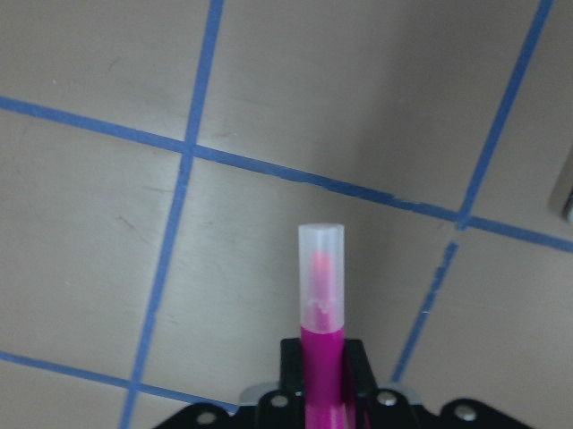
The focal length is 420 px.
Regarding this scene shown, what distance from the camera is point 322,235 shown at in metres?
0.139

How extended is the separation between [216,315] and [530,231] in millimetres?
289

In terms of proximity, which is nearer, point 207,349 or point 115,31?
point 115,31

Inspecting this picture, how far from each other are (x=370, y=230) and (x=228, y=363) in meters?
0.185

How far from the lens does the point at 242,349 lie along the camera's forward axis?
393mm

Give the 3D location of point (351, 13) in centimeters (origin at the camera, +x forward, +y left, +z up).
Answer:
(31.2, -4.7, 15.2)

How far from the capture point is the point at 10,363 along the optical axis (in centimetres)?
39.5

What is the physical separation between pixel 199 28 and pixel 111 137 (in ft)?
0.366

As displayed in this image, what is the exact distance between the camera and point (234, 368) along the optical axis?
0.399m

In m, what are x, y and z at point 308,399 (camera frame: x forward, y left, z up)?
(0.112, -0.005, -0.049)

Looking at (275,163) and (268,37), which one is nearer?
(268,37)

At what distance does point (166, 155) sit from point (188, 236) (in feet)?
0.234

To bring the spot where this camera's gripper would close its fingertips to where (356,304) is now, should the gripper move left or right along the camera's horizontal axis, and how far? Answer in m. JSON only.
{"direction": "right", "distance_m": 0.050}

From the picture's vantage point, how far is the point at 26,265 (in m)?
0.368

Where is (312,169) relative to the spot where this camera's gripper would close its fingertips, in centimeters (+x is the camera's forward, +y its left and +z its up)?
(18.5, -0.7, 9.6)

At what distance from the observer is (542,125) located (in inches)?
13.21

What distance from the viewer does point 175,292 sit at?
376 millimetres

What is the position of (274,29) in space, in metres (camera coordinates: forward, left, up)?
(0.315, 0.011, 0.141)

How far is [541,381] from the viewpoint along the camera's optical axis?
1.324 ft

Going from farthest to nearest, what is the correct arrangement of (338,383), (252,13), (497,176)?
(497,176)
(252,13)
(338,383)

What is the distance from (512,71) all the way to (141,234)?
0.332m

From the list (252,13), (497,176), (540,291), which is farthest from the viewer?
(540,291)

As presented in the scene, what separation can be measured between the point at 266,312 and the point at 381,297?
0.349ft

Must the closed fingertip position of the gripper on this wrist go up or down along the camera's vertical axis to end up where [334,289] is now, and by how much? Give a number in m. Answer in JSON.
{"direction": "up", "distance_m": 0.032}

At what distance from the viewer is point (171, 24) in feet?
1.028

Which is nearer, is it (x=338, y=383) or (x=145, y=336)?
(x=338, y=383)

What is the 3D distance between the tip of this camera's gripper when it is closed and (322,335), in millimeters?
24
